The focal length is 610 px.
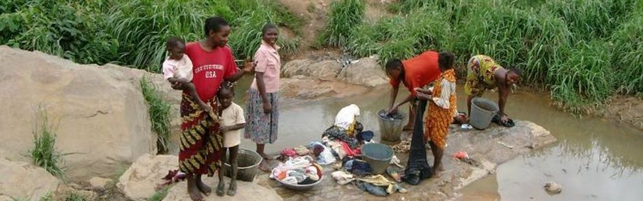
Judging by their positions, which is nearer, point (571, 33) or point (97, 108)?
point (97, 108)

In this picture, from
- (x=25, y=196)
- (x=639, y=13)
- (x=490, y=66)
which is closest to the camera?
(x=25, y=196)

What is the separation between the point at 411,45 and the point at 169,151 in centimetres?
392

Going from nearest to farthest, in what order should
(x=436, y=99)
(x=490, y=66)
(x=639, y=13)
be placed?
(x=436, y=99), (x=490, y=66), (x=639, y=13)

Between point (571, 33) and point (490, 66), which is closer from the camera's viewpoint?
point (490, 66)

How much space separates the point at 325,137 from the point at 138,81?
1.91m

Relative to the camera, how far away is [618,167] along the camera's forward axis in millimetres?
5922

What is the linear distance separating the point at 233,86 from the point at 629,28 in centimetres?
610

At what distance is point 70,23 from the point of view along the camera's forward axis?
24.0 feet

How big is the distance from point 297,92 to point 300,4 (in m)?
2.81

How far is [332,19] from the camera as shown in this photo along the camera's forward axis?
9.30 meters

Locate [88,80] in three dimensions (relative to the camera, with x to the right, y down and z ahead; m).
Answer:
(-1.96, -0.17, 5.09)

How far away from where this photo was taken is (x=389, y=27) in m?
8.87

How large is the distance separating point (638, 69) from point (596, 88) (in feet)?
2.05

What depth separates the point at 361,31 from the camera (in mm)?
8984

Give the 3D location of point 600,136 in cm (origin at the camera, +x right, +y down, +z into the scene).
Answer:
(309, 40, 670)

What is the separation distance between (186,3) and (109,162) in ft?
12.9

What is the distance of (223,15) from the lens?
866 centimetres

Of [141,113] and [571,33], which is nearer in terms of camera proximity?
[141,113]

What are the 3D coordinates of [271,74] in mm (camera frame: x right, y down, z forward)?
(-378, -198, 4605)

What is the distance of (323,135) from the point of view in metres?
5.60

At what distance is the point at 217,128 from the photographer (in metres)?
3.82

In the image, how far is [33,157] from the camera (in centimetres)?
437
